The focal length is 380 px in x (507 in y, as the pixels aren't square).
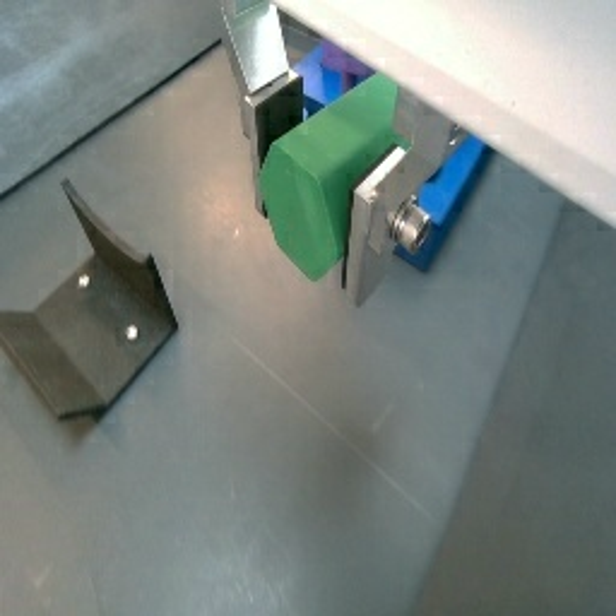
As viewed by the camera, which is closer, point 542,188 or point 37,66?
point 542,188

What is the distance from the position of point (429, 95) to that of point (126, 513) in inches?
11.39

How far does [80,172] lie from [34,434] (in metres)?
0.256

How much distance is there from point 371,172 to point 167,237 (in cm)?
33.3

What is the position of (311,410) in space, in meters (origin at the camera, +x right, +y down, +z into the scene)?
(0.008, 0.062, 0.305)

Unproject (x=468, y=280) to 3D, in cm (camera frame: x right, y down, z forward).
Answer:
(16.2, -2.0, 36.3)

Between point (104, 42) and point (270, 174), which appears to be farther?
point (104, 42)

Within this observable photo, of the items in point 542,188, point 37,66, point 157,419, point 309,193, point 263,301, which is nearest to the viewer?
point 309,193

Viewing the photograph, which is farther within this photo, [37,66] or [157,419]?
[37,66]

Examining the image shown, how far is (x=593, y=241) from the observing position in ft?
1.091

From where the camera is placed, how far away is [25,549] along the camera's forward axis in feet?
0.858

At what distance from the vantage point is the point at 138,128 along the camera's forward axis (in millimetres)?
490

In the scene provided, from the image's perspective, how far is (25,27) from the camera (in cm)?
45.0

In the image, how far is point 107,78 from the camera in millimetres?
494

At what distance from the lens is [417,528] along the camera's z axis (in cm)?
26.2

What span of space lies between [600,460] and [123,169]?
1.618 feet

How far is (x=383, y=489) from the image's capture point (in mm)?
275

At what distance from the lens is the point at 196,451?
292 millimetres

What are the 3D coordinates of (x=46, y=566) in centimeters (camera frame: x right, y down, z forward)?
(-17.5, 13.4, 25.6)

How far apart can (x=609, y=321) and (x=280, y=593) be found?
0.899 ft

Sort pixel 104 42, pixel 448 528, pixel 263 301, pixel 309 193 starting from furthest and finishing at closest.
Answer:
pixel 104 42 → pixel 263 301 → pixel 448 528 → pixel 309 193

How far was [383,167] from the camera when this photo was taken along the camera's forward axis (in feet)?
0.350

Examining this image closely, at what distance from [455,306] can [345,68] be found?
191 millimetres
